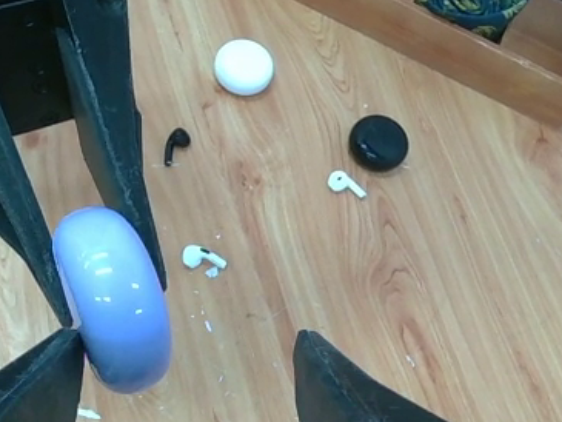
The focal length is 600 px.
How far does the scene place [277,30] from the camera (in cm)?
55.3

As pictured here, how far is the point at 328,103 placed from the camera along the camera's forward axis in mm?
531

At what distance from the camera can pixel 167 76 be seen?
50.4 centimetres

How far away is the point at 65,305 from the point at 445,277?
0.378m

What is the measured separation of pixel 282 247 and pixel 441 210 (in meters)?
0.142

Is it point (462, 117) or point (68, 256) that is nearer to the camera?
point (68, 256)

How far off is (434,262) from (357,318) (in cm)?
8.3

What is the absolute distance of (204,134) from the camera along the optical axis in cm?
48.8

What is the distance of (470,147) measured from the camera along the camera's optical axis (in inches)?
21.56

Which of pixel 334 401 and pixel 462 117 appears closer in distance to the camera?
pixel 334 401

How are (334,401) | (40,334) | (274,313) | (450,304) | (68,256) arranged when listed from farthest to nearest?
(450,304) → (274,313) → (40,334) → (68,256) → (334,401)

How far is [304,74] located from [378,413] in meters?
0.470

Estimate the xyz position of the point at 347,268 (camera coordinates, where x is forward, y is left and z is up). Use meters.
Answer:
(0.467, -0.050, -0.045)

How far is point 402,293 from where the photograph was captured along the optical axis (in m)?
0.470

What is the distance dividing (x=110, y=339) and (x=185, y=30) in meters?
0.437

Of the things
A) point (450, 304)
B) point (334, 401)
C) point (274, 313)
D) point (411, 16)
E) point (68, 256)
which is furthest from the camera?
point (411, 16)

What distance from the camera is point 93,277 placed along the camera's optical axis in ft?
0.448

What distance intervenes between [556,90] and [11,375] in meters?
0.539

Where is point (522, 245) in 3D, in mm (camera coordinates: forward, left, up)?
(516, -198, -30)

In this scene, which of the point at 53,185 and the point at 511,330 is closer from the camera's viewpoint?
the point at 53,185

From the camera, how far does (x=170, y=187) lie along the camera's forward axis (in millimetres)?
460

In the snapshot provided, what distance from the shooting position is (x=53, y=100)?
20.0 cm

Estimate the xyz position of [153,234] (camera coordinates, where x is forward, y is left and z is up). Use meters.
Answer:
(0.167, 0.036, -0.007)
